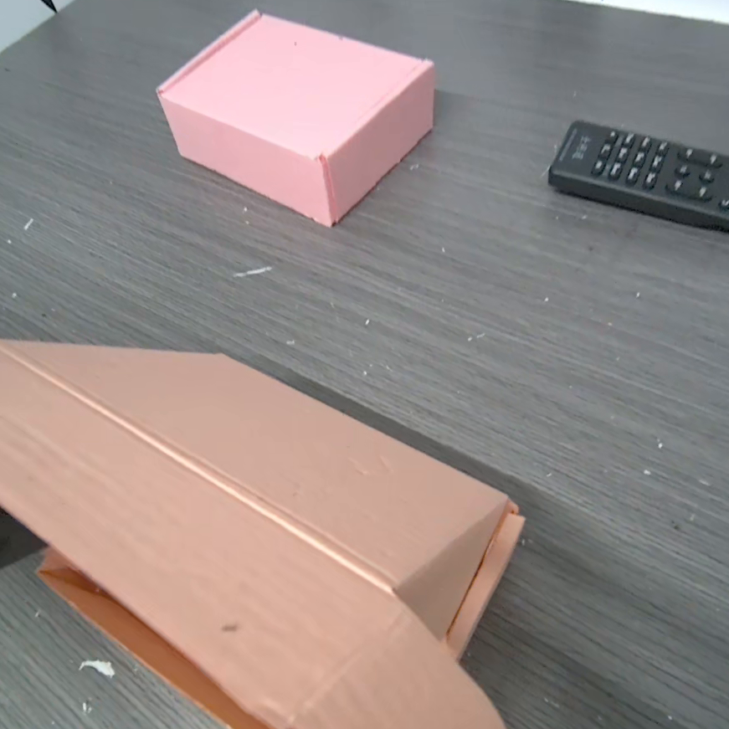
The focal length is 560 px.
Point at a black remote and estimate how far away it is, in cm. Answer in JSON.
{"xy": [626, 169], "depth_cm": 30.2}
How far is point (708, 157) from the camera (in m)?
0.299
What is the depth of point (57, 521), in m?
0.099
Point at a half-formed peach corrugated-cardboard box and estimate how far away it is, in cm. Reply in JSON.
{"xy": [279, 552], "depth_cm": 10.8}
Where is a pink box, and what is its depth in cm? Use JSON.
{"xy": [296, 110], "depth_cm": 34.0}
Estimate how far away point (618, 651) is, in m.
0.205
